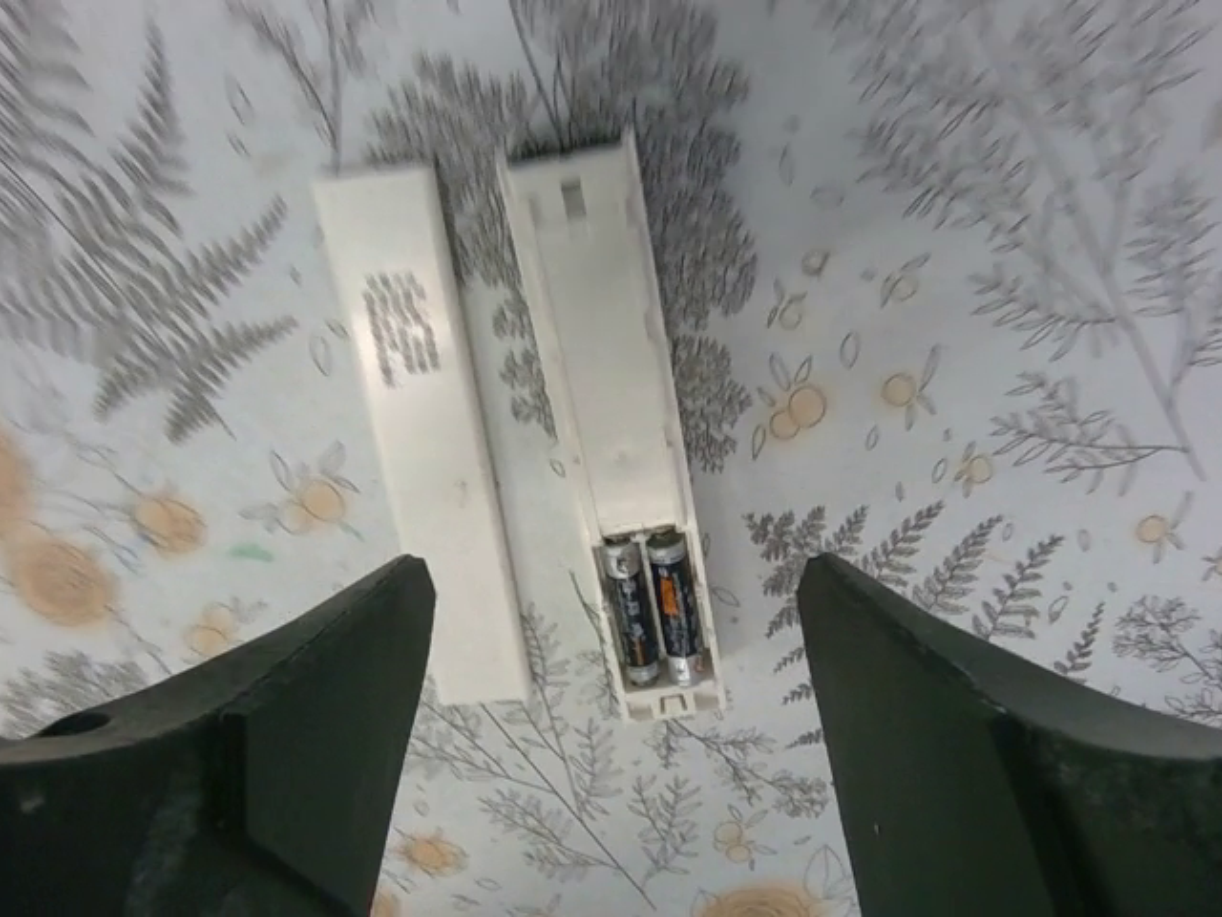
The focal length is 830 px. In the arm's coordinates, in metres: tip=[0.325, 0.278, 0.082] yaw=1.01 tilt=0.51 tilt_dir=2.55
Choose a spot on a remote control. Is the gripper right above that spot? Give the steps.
Remote control: at (594, 363)
Going straight down, the gripper lands at: (613, 467)
Gap right in the picture: about -0.004 m
Gap up in the picture: about 0.026 m
Picture right, in the arm's axes = (cos(yaw), sin(yaw)) = (cos(1.01), sin(1.01)) = (0.532, 0.847)
Picture up, in the arm's axes = (-sin(yaw), cos(yaw)) = (-0.847, 0.532)
Move = gap right * picture right + gap up * picture up = -0.004 * (0.532, 0.847) + 0.026 * (-0.847, 0.532) = (-0.024, 0.010) m
Target = tip + move = (0.325, 0.278) + (-0.024, 0.010) = (0.301, 0.288) m
Length of the move = sqrt((-0.024)^2 + 0.010^2) = 0.026 m
Lined up (within 0.02 m)? 0.026 >= 0.02, so no
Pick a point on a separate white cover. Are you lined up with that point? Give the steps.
Separate white cover: at (419, 421)
Going straight down, the gripper lands at: (613, 467)
Gap right in the picture: about -0.050 m
Gap up in the picture: about 0.006 m
Picture right, in the arm's axes = (cos(yaw), sin(yaw)) = (cos(1.01), sin(1.01)) = (0.532, 0.847)
Picture up, in the arm's axes = (-sin(yaw), cos(yaw)) = (-0.847, 0.532)
Move = gap right * picture right + gap up * picture up = -0.050 * (0.532, 0.847) + 0.006 * (-0.847, 0.532) = (-0.032, -0.039) m
Target = tip + move = (0.325, 0.278) + (-0.032, -0.039) = (0.293, 0.239) m
Length of the move = sqrt((-0.032)^2 + (-0.039)^2) = 0.050 m
Lined up (within 0.02 m)? 0.050 >= 0.02, so no
